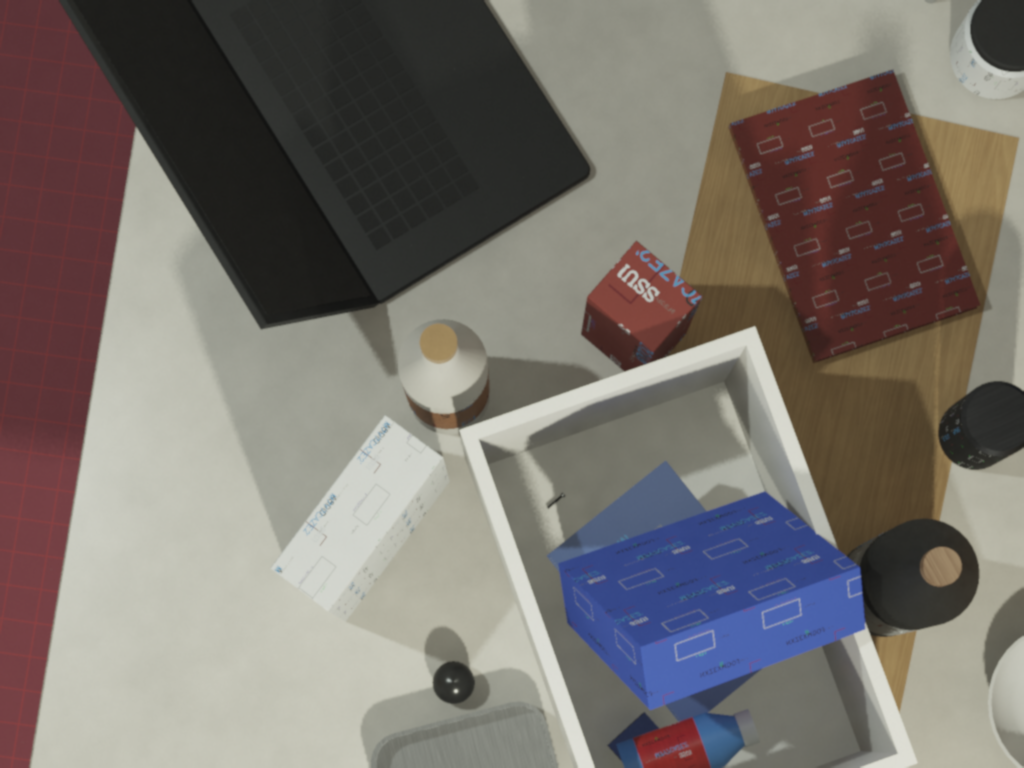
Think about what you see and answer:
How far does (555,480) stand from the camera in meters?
2.208

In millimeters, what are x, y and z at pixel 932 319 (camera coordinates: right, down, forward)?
(385, -59, 2214)

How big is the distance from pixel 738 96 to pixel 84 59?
1.213 meters

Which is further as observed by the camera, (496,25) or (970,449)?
(496,25)

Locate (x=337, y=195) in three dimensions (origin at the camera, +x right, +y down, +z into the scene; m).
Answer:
(-0.161, -0.174, 2.237)

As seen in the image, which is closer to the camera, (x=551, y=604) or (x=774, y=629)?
(x=774, y=629)

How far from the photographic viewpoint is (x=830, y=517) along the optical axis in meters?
2.206

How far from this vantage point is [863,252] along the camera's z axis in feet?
7.292

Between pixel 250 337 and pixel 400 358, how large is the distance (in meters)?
0.247

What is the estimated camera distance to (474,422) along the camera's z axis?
2.199 meters

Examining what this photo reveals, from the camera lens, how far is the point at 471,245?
7.318 feet

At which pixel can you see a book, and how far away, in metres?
(853,216), 2.227 metres

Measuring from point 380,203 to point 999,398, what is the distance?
0.590 m

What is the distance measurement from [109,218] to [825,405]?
1258 millimetres

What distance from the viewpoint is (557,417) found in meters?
2.041

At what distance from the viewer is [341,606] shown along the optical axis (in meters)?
2.065

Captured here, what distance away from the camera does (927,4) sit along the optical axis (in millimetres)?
2274

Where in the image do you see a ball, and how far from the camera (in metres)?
(453, 682), 2.148 metres
